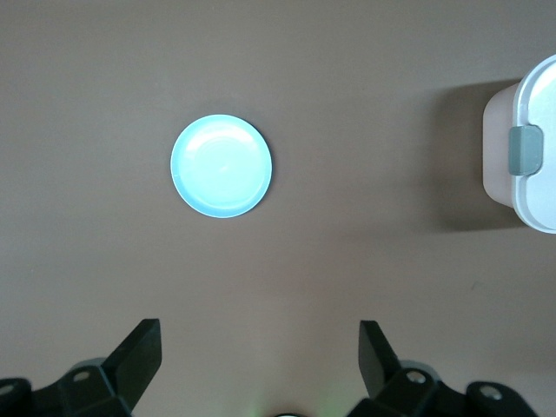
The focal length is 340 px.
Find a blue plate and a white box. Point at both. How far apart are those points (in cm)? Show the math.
Blue plate: at (222, 166), depth ≈ 62.4 cm
White box: at (532, 188), depth ≈ 44.7 cm
Difference across the image ≈ 44.7 cm
Depth difference = 62.4 - 44.7 = 17.7 cm
Distance = √(difference across the image² + depth difference²) = √(44.7² + 17.7²) = 48.1 cm
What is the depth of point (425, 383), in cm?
10.2
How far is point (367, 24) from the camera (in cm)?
56.6
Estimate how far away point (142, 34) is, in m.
0.59
